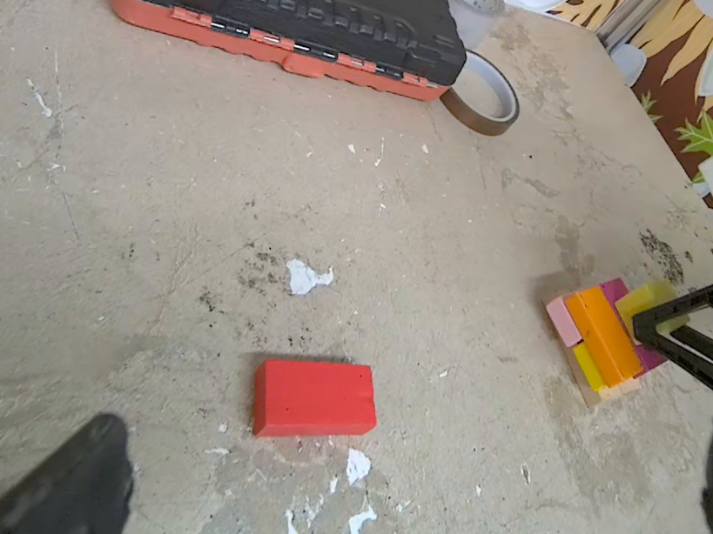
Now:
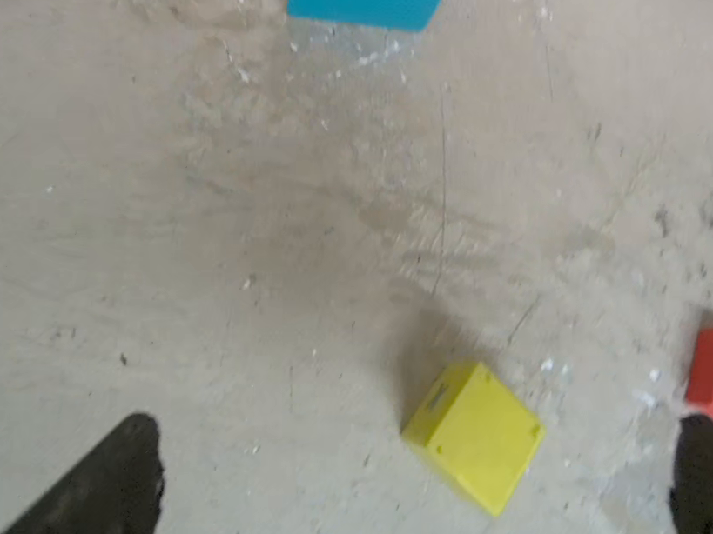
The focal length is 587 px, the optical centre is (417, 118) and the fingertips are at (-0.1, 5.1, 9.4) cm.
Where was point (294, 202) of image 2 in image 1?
out of view
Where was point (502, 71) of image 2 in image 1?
[18, 232]
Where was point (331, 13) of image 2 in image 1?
out of view
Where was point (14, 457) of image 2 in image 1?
out of view
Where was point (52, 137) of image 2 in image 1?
out of view
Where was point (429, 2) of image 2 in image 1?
out of view
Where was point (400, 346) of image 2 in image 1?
out of view
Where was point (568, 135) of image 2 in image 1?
[101, 264]
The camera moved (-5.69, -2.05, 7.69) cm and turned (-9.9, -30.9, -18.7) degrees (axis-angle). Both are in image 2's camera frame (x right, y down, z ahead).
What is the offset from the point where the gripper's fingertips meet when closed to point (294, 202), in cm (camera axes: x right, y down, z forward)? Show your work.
Match in image 1: out of view, so can't triangulate
Depth ≈ 21.5 cm
Right of the camera ≈ -4.5 cm
Down from the camera ≈ 2.9 cm
From the fingertips = (right, down, depth) - fingertips = (-4.5, 2.9, 21.5) - (-0.1, 5.1, 9.4) = (-4.4, -2.2, 12.1) cm
Would the fingertips close on that exact spot? no
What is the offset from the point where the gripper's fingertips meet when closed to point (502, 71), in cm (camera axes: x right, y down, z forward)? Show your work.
Match in image 1: (18, 232)
Lens distortion: small
Corrected for the turn = (18, 232) rotated by (9.9, 30.9, 18.7) degrees = (383, 55)
Shift in x = 383 - 502 = -119 px
Pixels from centre = 383 - 417 = -34 px
Depth = (focal length · move right - pixels from centre · move ahead) / shift = (587 · (-5.69) - (-34) · 7.69) / (-119) = (-3340.03 - (-261.46)) / (-119) = -3078.57 / (-119) = 25.9 cm
Right of the camera = (x - centre x) · depth / focal length = (502 - 417) · 25.9 / 587 = 3.8 cm
Down from the camera = (y - centre y) · depth / focal length = (71 - 118) · 25.9 / 587 = -2.1 cm
From the fingertips = (right, down, depth) - fingertips = (3.8, -2.1, 25.9) - (-0.1, 5.1, 9.4) = (3.9, -7.2, 16.5) cm
Would the fingertips close on that exact spot? no
